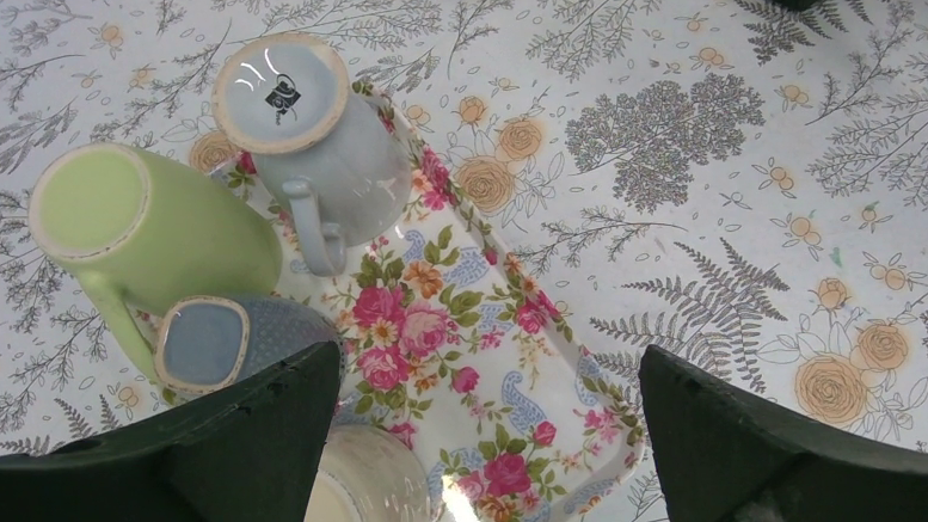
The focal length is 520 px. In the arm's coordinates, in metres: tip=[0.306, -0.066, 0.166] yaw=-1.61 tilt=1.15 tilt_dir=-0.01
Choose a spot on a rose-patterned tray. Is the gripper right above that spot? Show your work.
Rose-patterned tray: pixel (474, 378)
Where the gripper would land: (505, 396)
Offset right in the image ≈ -0.017 m
Offset up in the image ≈ 0.010 m
Image right, in the arm's axes = (cos(yaw), sin(yaw)) = (cos(-1.61), sin(-1.61)) = (-0.039, -0.999)
Image up, in the arm's axes = (-sin(yaw), cos(yaw)) = (0.999, -0.039)
Move = offset right * image right + offset up * image up = -0.017 * (-0.039, -0.999) + 0.010 * (0.999, -0.039) = (0.011, 0.017) m
Goal = tip + move = (0.306, -0.066) + (0.011, 0.017) = (0.317, -0.049) m
Length of the move = sqrt(0.011^2 + 0.017^2) = 0.02025 m
Lined up (within 0.02 m)? 0.02025 >= 0.02, so no
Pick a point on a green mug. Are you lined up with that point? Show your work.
Green mug: pixel (143, 228)
Where the gripper would land: (505, 396)
Offset right in the image ≈ -0.155 m
Offset up in the image ≈ 0.063 m
Image right, in the arm's axes = (cos(yaw), sin(yaw)) = (cos(-1.61), sin(-1.61)) = (-0.039, -0.999)
Image up, in the arm's axes = (-sin(yaw), cos(yaw)) = (0.999, -0.039)
Move = offset right * image right + offset up * image up = -0.155 * (-0.039, -0.999) + 0.063 * (0.999, -0.039) = (0.069, 0.152) m
Goal = tip + move = (0.306, -0.066) + (0.069, 0.152) = (0.375, 0.086) m
Length of the move = sqrt(0.069^2 + 0.152^2) = 0.167 m
Lined up (within 0.02 m)? 0.167 >= 0.02, so no
